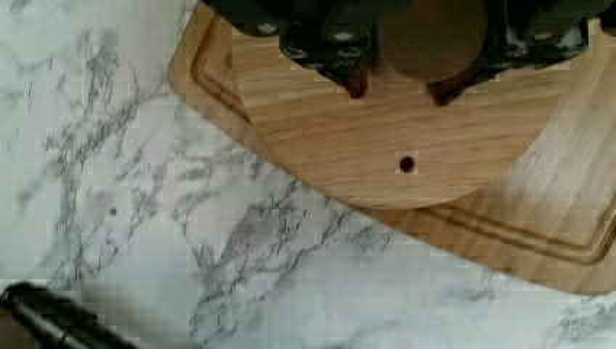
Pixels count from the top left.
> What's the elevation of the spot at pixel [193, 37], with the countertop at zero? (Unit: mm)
18
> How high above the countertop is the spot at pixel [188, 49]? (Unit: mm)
18
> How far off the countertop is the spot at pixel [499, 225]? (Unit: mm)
15
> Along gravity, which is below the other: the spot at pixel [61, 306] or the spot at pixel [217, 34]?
spot at pixel [217, 34]
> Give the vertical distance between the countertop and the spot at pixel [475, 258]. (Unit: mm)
15
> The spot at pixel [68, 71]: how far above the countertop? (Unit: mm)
0
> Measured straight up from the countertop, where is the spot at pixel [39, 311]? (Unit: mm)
81
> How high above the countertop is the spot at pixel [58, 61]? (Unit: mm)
0
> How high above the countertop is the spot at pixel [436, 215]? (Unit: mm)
16
